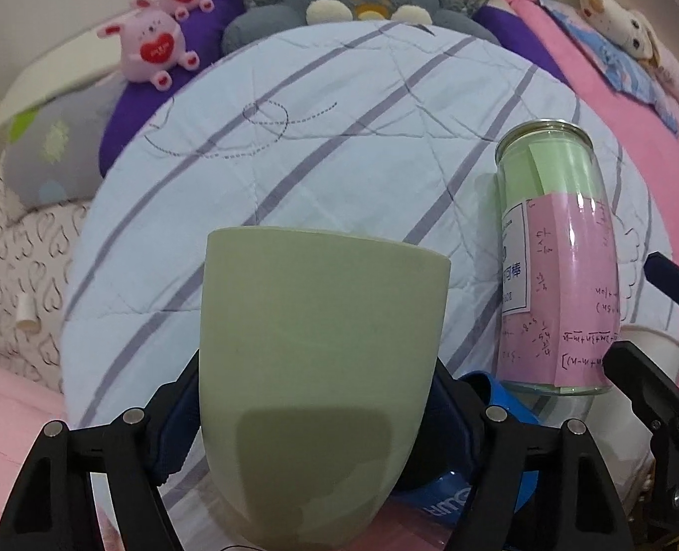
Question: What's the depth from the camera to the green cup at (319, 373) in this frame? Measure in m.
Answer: 0.069 m.

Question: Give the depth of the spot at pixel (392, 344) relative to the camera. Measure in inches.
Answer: 2.9 in.

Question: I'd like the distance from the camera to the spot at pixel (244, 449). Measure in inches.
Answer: 2.8 in.

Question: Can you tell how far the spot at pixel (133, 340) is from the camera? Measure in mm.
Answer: 135 mm.

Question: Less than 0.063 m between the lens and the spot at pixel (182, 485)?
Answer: No.

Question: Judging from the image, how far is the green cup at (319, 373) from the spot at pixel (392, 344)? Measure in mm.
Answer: 19 mm.

